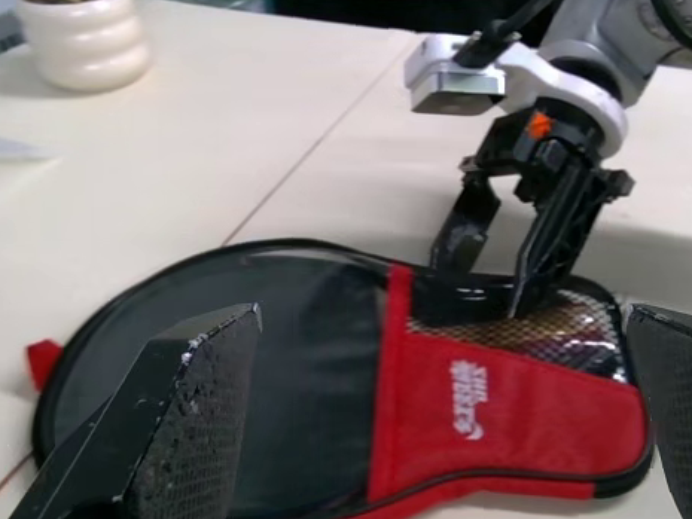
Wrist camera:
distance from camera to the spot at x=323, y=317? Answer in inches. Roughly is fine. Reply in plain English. The range from the camera to the spot at x=323, y=317 is 12 inches.
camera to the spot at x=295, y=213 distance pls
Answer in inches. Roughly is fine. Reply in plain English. The camera is separated from the spot at x=295, y=213 by 15 inches.
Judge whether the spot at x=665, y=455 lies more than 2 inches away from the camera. Yes
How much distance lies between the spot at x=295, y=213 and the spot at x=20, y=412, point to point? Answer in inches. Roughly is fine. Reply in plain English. The 3D distance between the spot at x=295, y=213 and the spot at x=20, y=412 comes to 8 inches.
